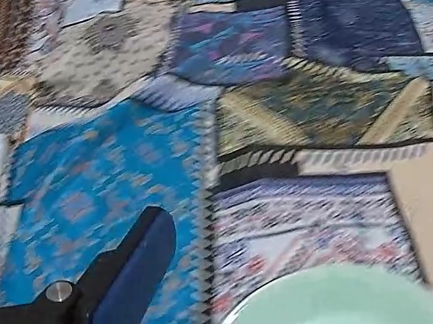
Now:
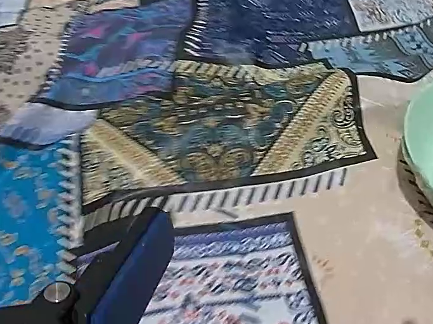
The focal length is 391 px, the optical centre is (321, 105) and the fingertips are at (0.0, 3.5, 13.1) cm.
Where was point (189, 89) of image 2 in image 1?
[301, 79]
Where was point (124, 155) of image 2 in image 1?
[259, 119]
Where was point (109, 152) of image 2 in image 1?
[245, 117]
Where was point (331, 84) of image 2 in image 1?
[414, 85]
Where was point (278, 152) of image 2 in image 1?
[377, 128]
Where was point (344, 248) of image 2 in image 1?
[426, 198]
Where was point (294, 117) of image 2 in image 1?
[388, 105]
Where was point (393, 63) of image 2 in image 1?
out of view
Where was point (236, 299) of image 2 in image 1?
[352, 224]
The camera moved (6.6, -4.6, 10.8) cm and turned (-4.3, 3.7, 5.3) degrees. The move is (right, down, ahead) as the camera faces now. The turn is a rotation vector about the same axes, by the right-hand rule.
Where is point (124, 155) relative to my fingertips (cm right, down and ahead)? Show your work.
Same point in image 1: (259, 119)
Lens distortion: too large to triangulate
Depth ≈ 27.4 cm
Right of the camera ≈ -15.3 cm
Down from the camera ≈ 3.9 cm
From the fingertips = (right, down, depth) − fingertips = (-15.3, 3.9, 27.4) − (0.0, 3.5, 13.1) = (-15.3, 0.4, 14.3) cm
Is that point where the fingertips would close? no
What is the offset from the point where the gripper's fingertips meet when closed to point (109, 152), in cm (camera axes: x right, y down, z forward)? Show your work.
Same point in image 1: (245, 117)
Lens distortion: too large to triangulate
Depth ≈ 27.6 cm
Right of the camera ≈ -16.8 cm
Down from the camera ≈ 3.8 cm
From the fingertips = (right, down, depth) − fingertips = (-16.8, 3.8, 27.6) − (0.0, 3.5, 13.1) = (-16.8, 0.3, 14.5) cm
Is that point where the fingertips would close? no
